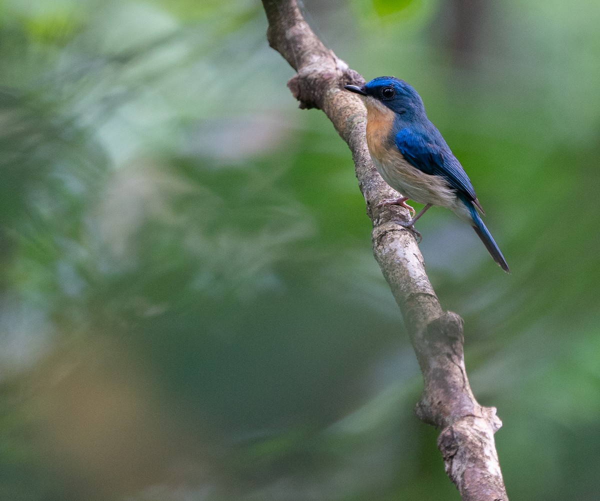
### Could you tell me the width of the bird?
48mm.

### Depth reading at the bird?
478mm.

